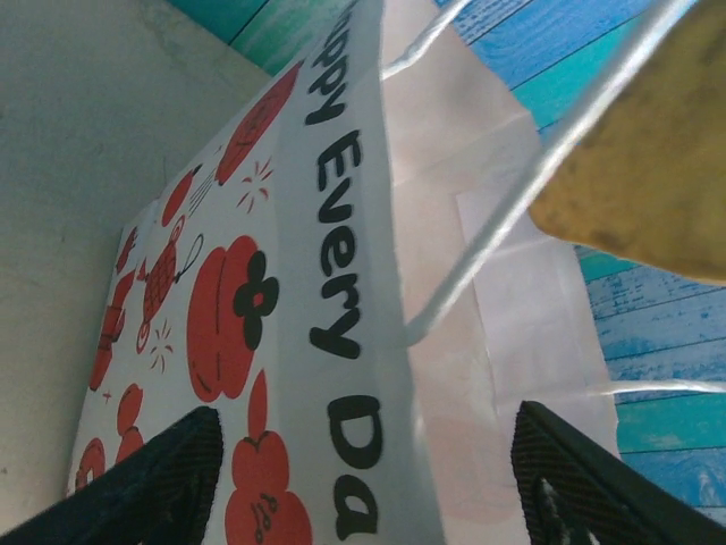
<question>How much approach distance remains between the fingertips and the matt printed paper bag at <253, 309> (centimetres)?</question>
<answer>Around 3.5 centimetres.</answer>
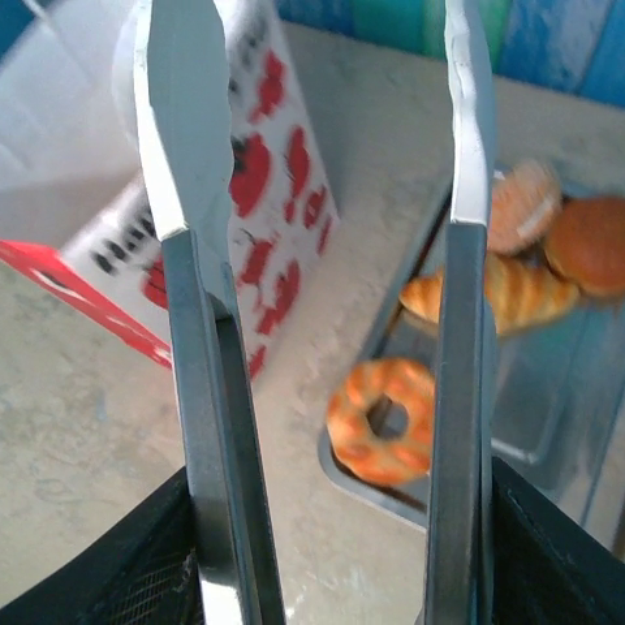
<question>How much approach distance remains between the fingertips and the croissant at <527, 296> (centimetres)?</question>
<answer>Around 32.0 centimetres.</answer>
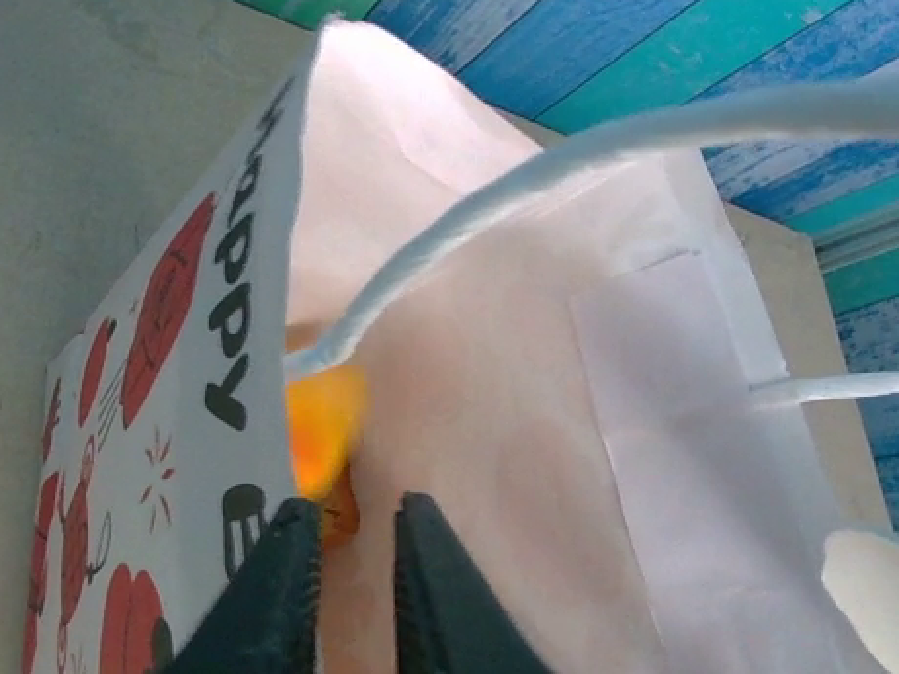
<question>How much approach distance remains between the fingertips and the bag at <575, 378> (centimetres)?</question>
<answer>Around 11.4 centimetres.</answer>
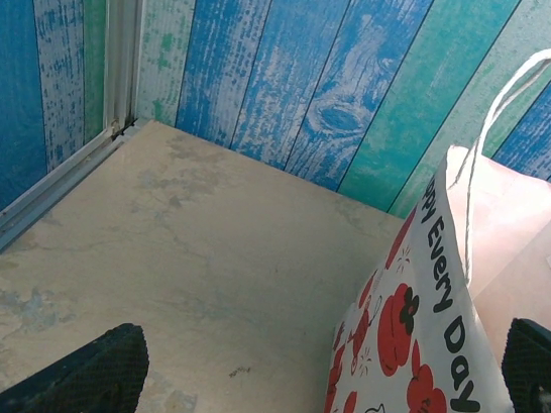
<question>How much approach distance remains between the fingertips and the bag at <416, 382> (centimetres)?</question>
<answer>Around 7.0 centimetres.</answer>
